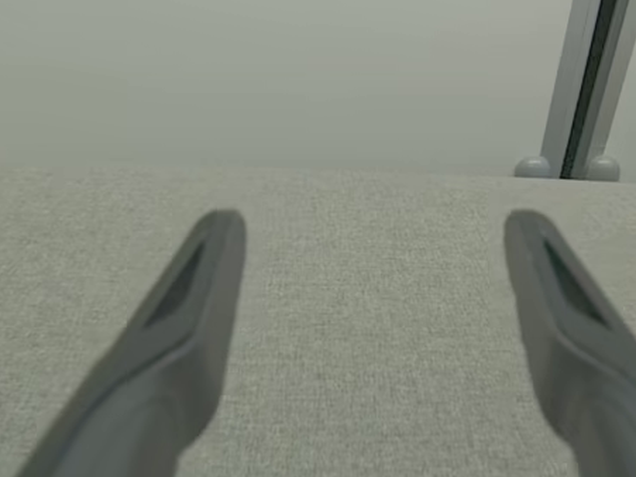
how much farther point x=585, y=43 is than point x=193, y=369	58.5 centimetres
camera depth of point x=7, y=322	29.2 centimetres
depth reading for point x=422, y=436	23.8 centimetres
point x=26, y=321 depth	29.3 centimetres
